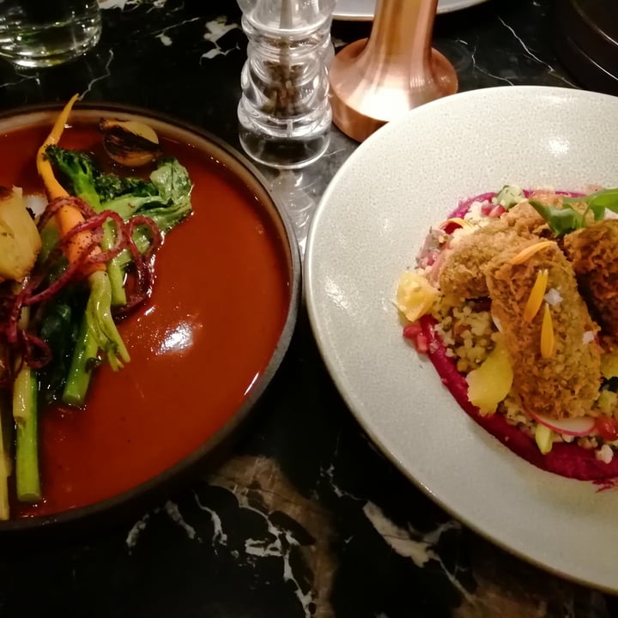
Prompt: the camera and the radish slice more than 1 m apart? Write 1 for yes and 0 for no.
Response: 0

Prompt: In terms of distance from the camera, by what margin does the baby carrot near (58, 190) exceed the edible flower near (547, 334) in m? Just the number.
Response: 0.076

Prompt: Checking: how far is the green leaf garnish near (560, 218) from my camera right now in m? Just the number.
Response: 0.491

